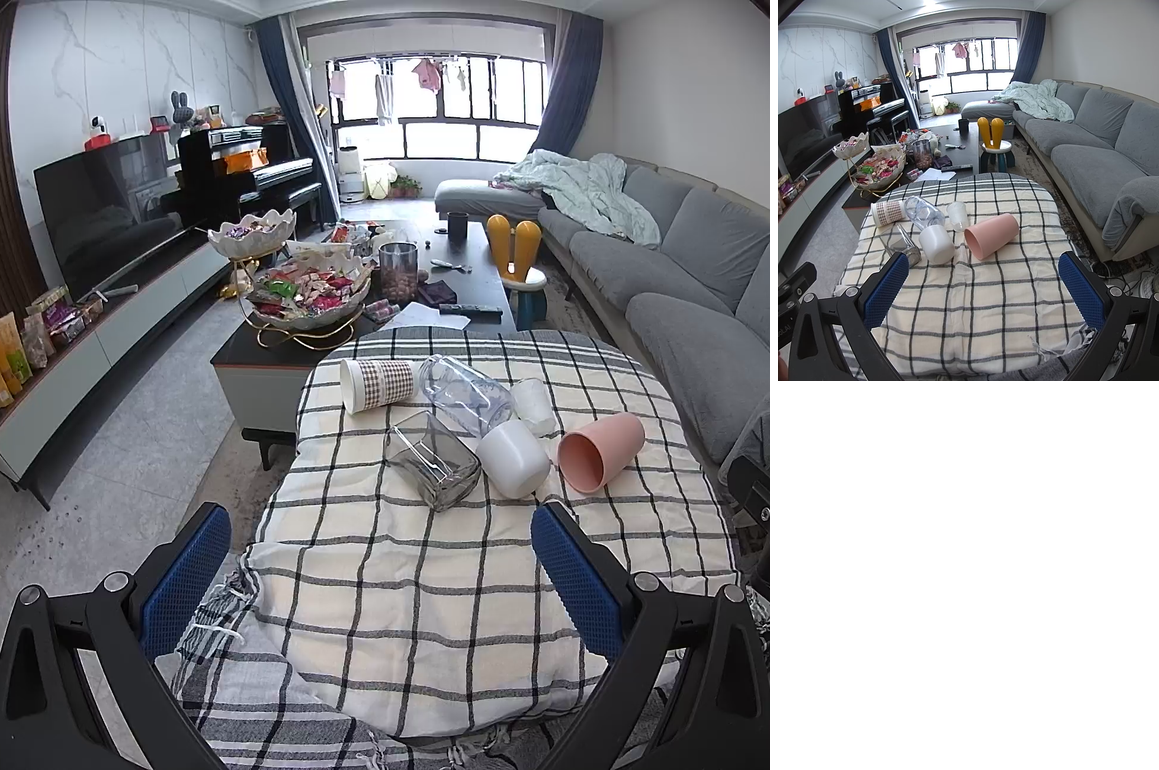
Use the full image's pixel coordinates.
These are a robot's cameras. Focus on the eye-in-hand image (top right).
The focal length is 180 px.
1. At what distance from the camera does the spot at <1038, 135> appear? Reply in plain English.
The spot at <1038, 135> sits 1.34 metres from the camera.
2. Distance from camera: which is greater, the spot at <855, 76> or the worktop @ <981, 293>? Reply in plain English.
Of the spot at <855, 76> and the worktop @ <981, 293>, the camera is farther from the spot at <855, 76>.
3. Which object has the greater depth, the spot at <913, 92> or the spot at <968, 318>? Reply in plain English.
As for the spot at <913, 92> and the spot at <968, 318>, the farther away is the spot at <913, 92>.
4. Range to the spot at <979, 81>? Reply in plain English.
From the lens, the spot at <979, 81> is about 4.12 metres away.
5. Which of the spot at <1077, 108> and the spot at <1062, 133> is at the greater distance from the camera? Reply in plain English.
Comparing the spot at <1077, 108> with the spot at <1062, 133>, the object at greater depth is the spot at <1077, 108>.
